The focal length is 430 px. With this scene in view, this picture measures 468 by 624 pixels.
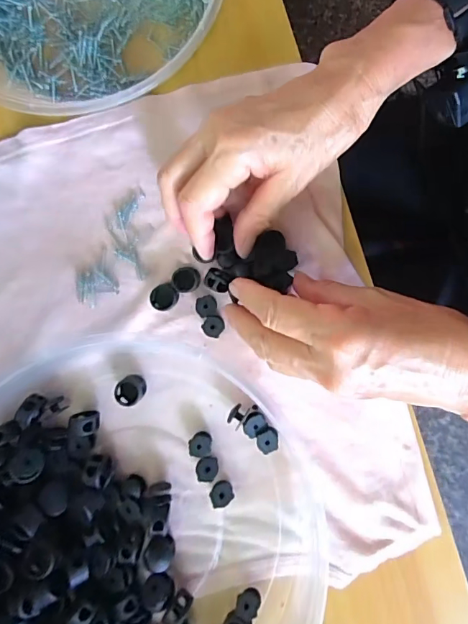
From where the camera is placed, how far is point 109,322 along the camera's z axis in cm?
32.1

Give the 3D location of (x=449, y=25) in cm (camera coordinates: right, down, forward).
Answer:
(13.1, -17.5, 21.1)

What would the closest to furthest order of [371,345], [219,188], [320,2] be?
1. [371,345]
2. [219,188]
3. [320,2]

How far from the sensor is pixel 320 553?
0.306 meters

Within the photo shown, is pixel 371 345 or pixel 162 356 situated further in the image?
pixel 162 356

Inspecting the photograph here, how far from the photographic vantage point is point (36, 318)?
1.085ft

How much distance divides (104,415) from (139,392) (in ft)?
0.097

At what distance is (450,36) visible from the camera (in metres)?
0.215

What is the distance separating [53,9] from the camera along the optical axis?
31.3 cm

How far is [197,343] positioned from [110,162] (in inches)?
5.52

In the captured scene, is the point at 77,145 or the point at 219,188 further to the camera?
the point at 77,145

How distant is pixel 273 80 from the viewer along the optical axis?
282 millimetres

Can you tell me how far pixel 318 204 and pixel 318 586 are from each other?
0.233 m

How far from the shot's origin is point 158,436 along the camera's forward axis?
1.056 feet

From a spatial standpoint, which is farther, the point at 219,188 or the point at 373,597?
the point at 373,597

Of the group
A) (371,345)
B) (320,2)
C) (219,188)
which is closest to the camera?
(371,345)

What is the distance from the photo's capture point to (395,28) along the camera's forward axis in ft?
0.685

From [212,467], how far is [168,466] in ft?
0.101

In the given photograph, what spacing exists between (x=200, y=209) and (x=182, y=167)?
0.027m

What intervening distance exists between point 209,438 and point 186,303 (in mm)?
85

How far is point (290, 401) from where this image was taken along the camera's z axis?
30.5cm

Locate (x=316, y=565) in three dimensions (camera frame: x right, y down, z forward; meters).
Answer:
(0.058, 0.147, 0.307)

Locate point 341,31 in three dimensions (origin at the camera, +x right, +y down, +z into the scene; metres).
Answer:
(0.226, -0.603, 0.790)
